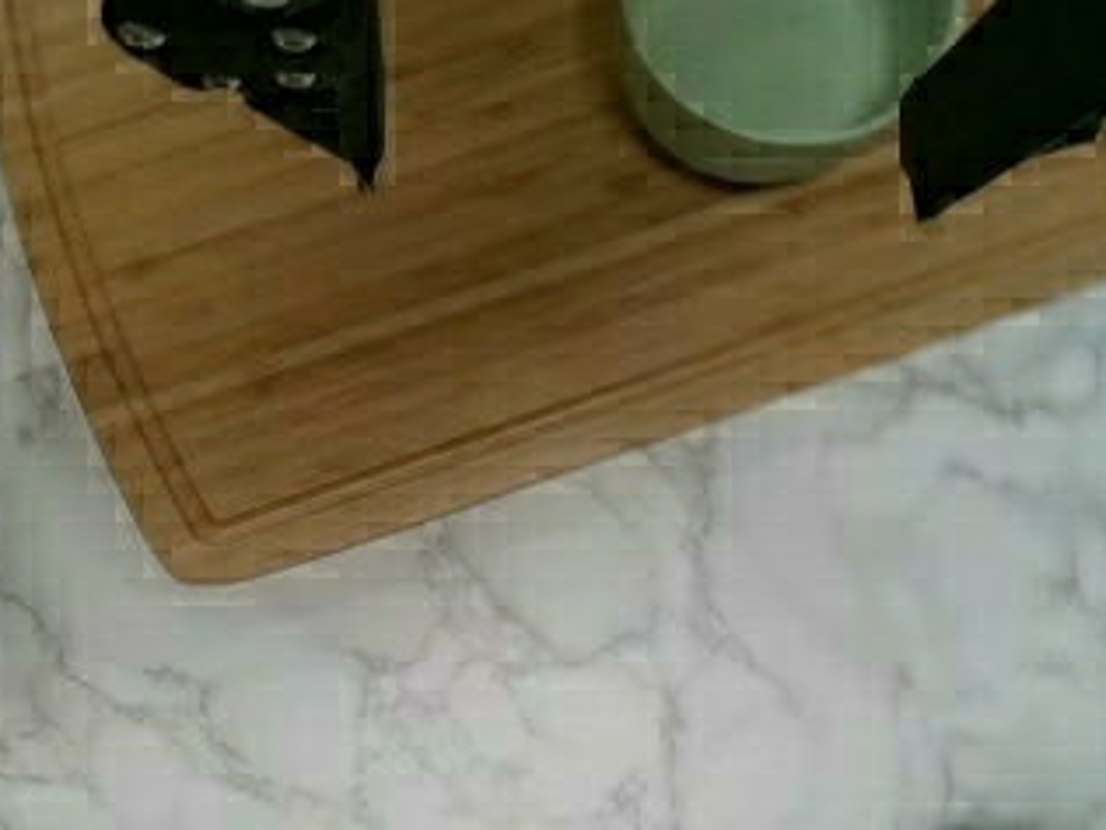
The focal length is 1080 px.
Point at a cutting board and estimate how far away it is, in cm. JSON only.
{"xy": [355, 358], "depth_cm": 40.6}
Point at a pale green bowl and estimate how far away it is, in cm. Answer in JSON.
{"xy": [768, 71], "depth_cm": 41.4}
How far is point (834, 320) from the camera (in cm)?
40.5
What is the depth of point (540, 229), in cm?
41.2
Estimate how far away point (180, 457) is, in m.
0.400
